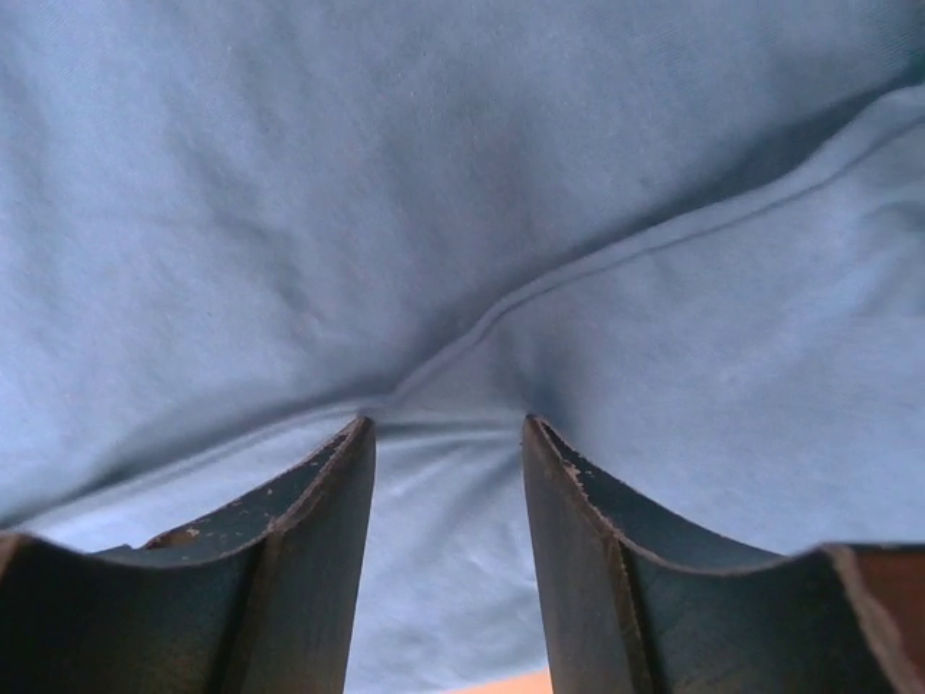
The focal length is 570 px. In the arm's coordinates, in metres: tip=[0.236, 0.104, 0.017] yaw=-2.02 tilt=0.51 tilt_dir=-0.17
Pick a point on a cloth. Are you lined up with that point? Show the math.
Cloth: at (627, 220)
Where the gripper would land: (449, 425)
Offset right in the picture ≈ 0.039 m
Offset up in the picture ≈ 0.055 m
Picture right, in the arm's axes = (cos(yaw), sin(yaw)) = (cos(-2.02), sin(-2.02)) = (-0.434, -0.901)
Picture up, in the arm's axes = (-sin(yaw), cos(yaw)) = (0.901, -0.434)
Move = offset right × picture right + offset up × picture up = 0.039 × (-0.434, -0.901) + 0.055 × (0.901, -0.434) = (0.033, -0.059) m
Target = tip + move = (0.236, 0.104) + (0.033, -0.059) = (0.269, 0.045) m
Length of the move = √(0.033² + (-0.059)²) = 0.068 m
Lined up (within 0.02 m)? 0.068 ≥ 0.02, so no
